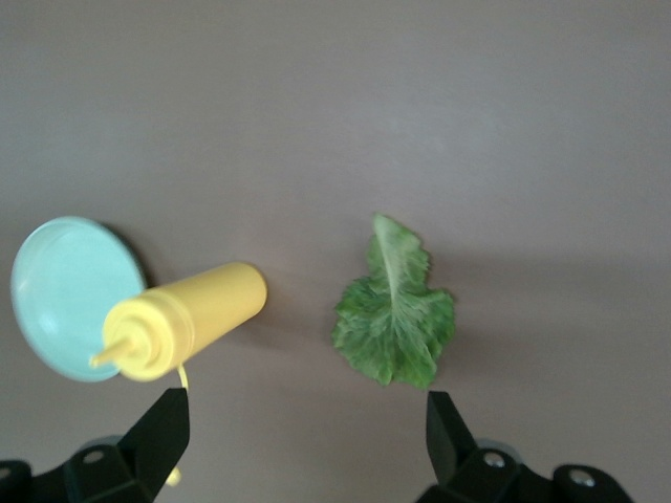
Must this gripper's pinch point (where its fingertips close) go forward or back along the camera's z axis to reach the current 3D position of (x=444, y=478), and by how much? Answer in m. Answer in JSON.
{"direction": "back", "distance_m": 0.041}

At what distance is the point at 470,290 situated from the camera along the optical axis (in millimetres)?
383

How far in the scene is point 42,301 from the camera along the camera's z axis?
518 millimetres

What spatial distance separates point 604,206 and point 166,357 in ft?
1.22

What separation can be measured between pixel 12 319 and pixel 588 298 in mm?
702

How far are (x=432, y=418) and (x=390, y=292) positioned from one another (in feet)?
0.83

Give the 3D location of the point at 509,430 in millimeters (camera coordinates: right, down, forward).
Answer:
(166, 172, 391)

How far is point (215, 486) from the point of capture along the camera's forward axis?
499mm

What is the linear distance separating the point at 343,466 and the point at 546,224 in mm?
329

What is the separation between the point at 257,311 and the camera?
0.43 metres

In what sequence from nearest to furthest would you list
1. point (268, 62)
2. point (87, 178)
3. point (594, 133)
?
point (594, 133)
point (268, 62)
point (87, 178)

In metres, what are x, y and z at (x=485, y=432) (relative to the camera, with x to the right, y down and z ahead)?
(0.146, 0.176, 0.397)

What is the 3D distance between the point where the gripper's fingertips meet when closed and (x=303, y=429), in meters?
0.32

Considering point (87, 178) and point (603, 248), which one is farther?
point (87, 178)

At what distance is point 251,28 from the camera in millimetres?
404

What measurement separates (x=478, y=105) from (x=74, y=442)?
0.66 meters

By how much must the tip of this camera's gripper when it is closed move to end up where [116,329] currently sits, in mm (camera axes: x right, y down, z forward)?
(-150, -4, 130)

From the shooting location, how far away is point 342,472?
448mm

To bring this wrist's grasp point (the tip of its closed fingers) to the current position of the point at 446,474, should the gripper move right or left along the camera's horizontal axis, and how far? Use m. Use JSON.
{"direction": "right", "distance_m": 0.043}

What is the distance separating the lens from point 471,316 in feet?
1.27

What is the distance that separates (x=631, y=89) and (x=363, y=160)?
0.747ft

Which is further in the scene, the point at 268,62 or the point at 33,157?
the point at 33,157

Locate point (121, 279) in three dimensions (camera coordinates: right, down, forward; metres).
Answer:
(-0.260, 0.031, 0.483)

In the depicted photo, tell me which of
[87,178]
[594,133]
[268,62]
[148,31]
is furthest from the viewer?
[87,178]

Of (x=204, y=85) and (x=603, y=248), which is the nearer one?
(x=603, y=248)

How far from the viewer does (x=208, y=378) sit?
47.9 centimetres

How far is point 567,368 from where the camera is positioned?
368 mm
